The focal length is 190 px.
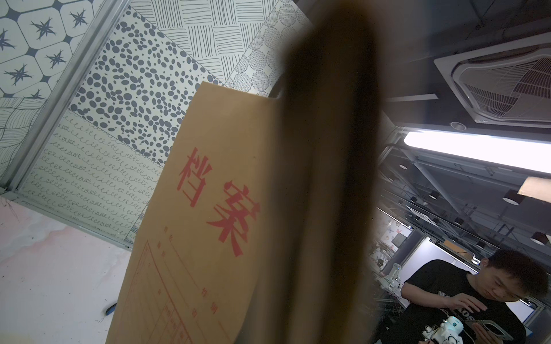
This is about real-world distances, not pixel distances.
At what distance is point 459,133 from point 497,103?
1999 millimetres

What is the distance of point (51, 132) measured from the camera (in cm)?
57.6

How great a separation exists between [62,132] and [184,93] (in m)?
0.375

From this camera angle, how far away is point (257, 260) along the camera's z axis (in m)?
0.080

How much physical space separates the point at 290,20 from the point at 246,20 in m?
0.147

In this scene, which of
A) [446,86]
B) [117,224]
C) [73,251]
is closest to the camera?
[73,251]

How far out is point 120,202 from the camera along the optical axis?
0.670 meters

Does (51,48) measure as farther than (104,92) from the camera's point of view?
No

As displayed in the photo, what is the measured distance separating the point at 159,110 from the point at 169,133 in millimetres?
74

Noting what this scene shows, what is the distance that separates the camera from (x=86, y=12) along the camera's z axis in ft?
1.601

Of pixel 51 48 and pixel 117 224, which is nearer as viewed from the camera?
pixel 51 48

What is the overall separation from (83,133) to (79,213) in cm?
25.8

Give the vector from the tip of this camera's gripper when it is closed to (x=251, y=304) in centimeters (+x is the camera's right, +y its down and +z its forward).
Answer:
(-0.8, -0.2, -2.2)

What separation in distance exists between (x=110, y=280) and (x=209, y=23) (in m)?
0.749

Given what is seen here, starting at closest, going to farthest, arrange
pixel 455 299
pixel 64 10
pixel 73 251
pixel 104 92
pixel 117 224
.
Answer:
pixel 64 10
pixel 73 251
pixel 104 92
pixel 117 224
pixel 455 299

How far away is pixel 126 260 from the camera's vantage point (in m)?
0.599

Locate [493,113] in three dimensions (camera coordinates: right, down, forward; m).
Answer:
(2.240, -0.507, 1.950)

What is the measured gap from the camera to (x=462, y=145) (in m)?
0.600

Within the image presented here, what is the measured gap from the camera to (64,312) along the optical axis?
0.412 metres

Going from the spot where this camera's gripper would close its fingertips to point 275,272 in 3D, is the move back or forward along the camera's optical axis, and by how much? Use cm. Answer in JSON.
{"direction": "back", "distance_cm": 2.1}

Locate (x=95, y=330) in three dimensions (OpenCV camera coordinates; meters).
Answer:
(-0.385, 0.334, 0.422)

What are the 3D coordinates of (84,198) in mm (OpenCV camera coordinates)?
(-623, 98, 643)

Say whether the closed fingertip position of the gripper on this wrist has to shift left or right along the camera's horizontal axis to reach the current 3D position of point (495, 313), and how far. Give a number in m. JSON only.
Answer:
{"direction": "right", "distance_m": 1.118}

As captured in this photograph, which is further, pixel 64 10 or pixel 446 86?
pixel 446 86

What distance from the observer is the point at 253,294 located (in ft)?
0.252

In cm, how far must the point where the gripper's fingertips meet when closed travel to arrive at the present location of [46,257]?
68.5

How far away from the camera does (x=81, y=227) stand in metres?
0.607
